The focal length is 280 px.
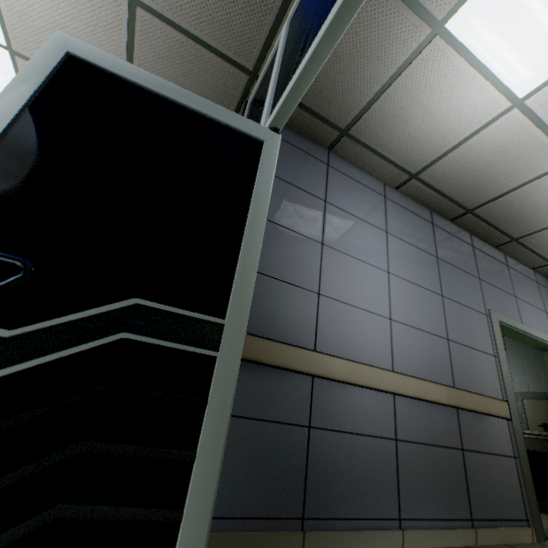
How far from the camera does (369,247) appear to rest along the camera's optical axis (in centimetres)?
284

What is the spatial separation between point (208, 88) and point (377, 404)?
3.12 metres

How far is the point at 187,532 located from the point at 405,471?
2.03m

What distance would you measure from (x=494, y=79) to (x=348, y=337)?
2366mm

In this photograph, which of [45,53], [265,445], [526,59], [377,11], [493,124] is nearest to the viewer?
[45,53]

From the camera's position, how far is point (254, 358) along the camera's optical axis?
72.0 inches

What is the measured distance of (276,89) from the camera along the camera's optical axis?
170 cm

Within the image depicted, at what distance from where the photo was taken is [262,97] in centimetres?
211

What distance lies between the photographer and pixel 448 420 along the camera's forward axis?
2.55 m

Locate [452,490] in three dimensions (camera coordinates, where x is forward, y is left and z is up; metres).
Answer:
(2.31, -1.45, -1.76)

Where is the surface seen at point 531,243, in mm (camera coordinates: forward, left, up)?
(3970, -3569, 429)

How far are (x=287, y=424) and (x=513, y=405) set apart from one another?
278cm

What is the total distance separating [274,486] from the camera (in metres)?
1.69

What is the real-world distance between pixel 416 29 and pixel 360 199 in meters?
1.38

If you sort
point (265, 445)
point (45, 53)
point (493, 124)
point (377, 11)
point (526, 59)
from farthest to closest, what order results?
point (493, 124) → point (526, 59) → point (377, 11) → point (265, 445) → point (45, 53)

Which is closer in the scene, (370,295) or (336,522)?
(336,522)

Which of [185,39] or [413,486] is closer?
[413,486]

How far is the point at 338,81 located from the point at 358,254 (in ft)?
4.95

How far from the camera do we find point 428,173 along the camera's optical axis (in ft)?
10.3

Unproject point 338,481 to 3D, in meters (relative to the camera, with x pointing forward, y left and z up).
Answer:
(1.88, -0.43, -1.38)

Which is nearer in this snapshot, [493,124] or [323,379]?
[323,379]

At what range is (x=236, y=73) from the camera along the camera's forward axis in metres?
2.47

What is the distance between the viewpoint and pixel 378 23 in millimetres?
2045
